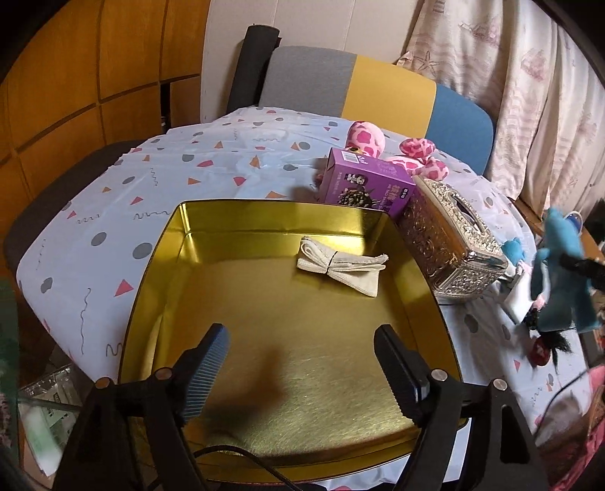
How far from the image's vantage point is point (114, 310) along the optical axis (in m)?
0.194

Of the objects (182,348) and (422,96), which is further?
(422,96)

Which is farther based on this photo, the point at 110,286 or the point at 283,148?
the point at 283,148

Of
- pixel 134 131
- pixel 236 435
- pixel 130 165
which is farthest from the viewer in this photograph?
pixel 134 131

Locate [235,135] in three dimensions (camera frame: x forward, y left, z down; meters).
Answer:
(0.518, 0.169, -0.333)

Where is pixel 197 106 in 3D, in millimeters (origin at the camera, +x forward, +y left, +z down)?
(1079, 628, -964)

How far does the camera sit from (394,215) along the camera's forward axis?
31.1 cm

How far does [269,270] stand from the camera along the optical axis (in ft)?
0.865

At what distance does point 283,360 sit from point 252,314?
0.183 feet

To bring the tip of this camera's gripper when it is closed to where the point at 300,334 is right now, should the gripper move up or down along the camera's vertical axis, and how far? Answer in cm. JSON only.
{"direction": "down", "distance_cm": 3.3}

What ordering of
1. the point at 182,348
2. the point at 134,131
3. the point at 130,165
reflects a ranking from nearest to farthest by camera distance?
the point at 182,348 < the point at 130,165 < the point at 134,131

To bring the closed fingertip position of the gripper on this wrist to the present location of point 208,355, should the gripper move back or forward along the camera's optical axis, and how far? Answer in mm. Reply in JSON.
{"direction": "back", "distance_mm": 43}

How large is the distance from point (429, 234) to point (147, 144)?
69.8 centimetres

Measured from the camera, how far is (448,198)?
0.261m

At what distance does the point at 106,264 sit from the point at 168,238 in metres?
0.118

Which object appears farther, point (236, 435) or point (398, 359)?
point (236, 435)

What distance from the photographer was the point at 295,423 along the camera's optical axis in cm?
16.0

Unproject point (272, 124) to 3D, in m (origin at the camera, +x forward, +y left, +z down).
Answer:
(0.603, 0.082, -0.419)

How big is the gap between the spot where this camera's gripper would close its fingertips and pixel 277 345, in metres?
0.090

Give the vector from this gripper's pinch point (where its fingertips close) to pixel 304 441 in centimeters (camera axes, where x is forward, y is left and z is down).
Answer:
(2.0, -0.3, 11.2)

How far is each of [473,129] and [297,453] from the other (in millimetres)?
1245

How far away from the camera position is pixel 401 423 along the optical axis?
167 mm

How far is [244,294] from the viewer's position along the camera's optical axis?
9.39 inches

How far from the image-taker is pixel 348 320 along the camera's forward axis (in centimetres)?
23.6

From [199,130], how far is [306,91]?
522mm

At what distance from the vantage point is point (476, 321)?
0.266 m

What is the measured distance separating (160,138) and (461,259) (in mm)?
758
